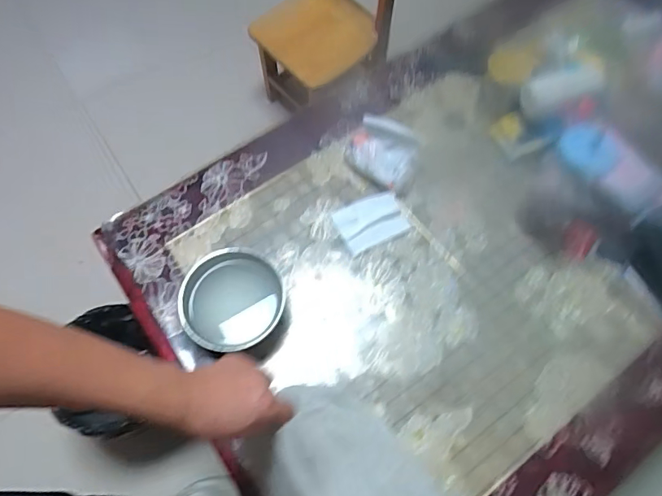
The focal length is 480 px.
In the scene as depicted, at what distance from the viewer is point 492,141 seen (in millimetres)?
920

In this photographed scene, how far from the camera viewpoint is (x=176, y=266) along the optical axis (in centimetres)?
80.0

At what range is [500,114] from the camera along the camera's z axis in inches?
35.99

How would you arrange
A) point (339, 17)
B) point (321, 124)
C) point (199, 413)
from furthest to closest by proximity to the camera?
point (339, 17)
point (321, 124)
point (199, 413)

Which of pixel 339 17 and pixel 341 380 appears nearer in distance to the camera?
pixel 341 380

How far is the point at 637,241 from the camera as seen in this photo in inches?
31.06

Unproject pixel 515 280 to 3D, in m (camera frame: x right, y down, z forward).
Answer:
(0.310, 0.055, 0.804)

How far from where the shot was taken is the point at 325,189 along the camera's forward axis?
0.870m

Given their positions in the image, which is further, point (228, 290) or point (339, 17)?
point (339, 17)

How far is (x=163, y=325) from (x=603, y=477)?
683 millimetres

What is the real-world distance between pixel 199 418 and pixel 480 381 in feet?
1.509

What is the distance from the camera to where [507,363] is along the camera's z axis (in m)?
0.746

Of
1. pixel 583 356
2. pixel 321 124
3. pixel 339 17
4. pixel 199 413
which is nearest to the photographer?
pixel 199 413

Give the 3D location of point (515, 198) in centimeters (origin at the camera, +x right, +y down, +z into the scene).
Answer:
(33.0, -8.8, 85.7)

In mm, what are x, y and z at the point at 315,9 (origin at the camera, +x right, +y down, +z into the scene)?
(-43, -683, 1369)

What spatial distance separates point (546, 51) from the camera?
0.856 meters

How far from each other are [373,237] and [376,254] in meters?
0.032

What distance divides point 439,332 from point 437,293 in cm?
6.6

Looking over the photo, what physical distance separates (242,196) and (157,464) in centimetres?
64.8

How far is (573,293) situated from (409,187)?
1.072 ft

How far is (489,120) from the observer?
3.025 ft

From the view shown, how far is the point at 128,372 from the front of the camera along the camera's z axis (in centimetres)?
38.6
